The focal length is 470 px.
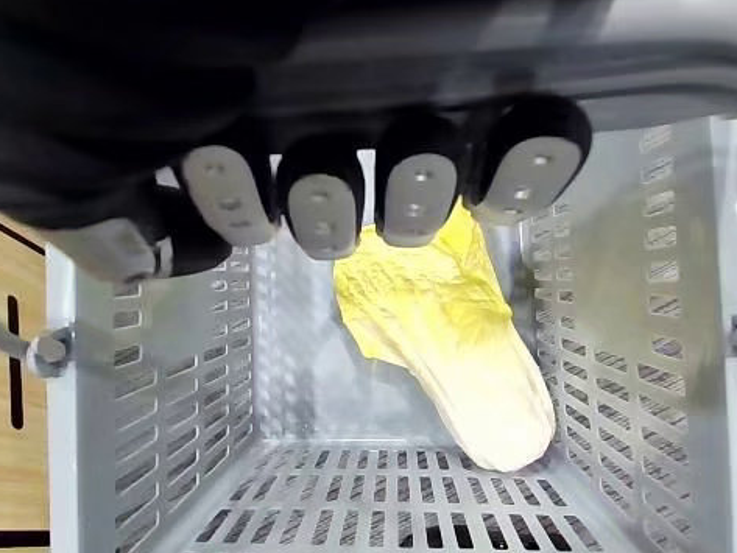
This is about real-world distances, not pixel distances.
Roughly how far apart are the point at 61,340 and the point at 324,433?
0.225 metres

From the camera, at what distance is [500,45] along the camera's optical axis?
0.063 m

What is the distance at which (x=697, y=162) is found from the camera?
162 millimetres

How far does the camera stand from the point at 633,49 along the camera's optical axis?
0.064 metres

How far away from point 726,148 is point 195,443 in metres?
0.265

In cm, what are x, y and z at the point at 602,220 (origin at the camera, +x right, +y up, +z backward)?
(10.9, 2.7, -23.5)

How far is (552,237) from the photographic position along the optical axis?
300mm

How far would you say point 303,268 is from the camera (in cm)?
35.8

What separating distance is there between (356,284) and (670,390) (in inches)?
7.29

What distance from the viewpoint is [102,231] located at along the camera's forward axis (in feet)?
0.254

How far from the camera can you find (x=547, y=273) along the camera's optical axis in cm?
31.0

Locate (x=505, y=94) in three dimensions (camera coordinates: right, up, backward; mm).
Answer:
(21, 28, -73)

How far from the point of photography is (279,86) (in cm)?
6.7

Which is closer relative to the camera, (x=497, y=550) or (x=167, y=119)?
(x=167, y=119)

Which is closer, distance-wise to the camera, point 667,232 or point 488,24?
point 488,24

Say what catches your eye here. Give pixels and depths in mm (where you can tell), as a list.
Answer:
- vegetable (454, 337)
- handle (717, 19): 62 mm
- grey slatted basket (164, 443): 229 mm

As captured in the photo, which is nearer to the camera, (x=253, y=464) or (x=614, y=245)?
(x=614, y=245)

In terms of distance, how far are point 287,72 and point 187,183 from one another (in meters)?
0.029
